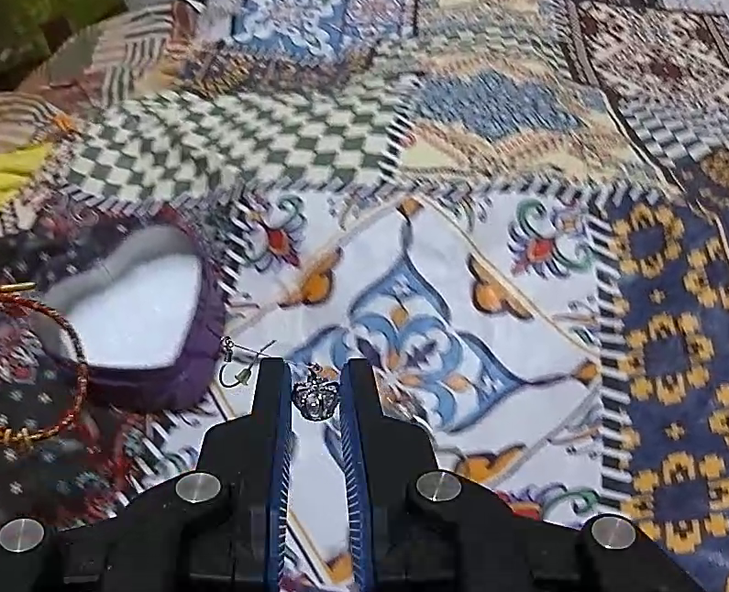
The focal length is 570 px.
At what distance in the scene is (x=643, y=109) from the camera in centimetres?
43.1

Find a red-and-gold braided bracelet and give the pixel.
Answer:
(21, 357)

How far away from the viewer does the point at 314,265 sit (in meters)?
0.289

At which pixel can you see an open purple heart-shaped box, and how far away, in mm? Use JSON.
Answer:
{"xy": [149, 316], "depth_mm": 270}

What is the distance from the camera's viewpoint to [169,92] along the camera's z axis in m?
0.510

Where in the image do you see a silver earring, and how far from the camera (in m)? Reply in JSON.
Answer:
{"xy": [316, 399], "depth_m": 0.256}

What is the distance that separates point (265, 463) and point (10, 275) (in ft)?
1.011

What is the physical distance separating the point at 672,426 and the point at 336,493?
137mm

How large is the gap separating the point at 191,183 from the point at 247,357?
0.143m

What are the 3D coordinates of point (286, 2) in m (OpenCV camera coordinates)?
(-0.086, -0.344, 0.598)

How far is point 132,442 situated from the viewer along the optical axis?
0.249m

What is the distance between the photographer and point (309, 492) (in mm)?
227

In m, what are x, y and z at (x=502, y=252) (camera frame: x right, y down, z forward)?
(0.068, -0.021, 0.275)

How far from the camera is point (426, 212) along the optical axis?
287mm

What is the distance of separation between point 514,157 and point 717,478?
0.710 feet

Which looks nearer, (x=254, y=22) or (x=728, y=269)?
(x=728, y=269)

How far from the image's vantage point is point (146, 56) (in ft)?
3.213

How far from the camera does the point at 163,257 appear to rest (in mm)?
295

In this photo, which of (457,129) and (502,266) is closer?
(502,266)

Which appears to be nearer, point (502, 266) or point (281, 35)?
point (502, 266)
